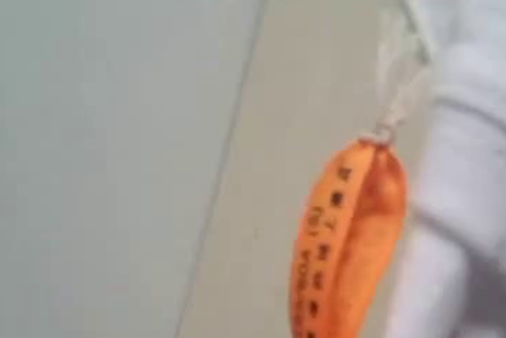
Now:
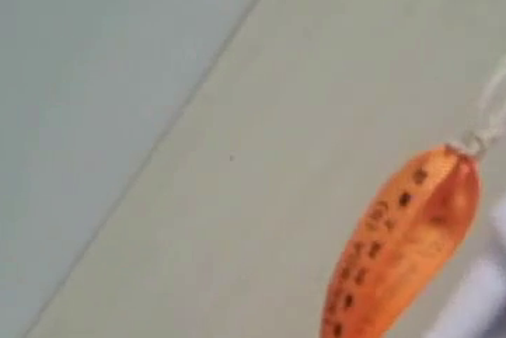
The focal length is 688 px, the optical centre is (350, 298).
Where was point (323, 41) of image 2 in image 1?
[295, 123]
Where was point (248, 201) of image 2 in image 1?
[281, 261]
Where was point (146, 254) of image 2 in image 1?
[220, 328]
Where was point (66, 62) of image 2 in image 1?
[118, 210]
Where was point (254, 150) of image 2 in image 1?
[272, 222]
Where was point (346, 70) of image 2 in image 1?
[319, 139]
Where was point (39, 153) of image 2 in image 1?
[120, 281]
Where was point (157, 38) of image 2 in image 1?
[175, 167]
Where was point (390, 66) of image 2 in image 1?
[349, 125]
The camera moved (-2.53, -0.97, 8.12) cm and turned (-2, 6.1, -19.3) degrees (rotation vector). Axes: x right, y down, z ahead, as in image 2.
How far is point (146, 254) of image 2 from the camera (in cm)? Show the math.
In image 1: (220, 328)
Lens distortion: small
With the camera's turn undone = (220, 328) rotated by (2, -6.1, 19.3) degrees = (145, 247)
Shift in y = 247 - 254 = -7 px, too small to triangulate
Depth by eye ≈ 37.6 cm
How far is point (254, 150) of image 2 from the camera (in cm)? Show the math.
In image 1: (272, 222)
Lens distortion: small
With the camera's turn undone = (272, 222) rotated by (2, -6.1, 19.3) degrees = (232, 162)
Shift in x = 232 - 254 = -22 px
Pixels from centre = 232 - 350 = -118 px
Depth = (focal length · move right - pixels from centre · move ahead) / shift = (688 · (-2.53) - (-118) · 8.12) / (-22) = (-1740.64 - (-958.16)) / (-22) = -782.48 / (-22) = 35.6 cm
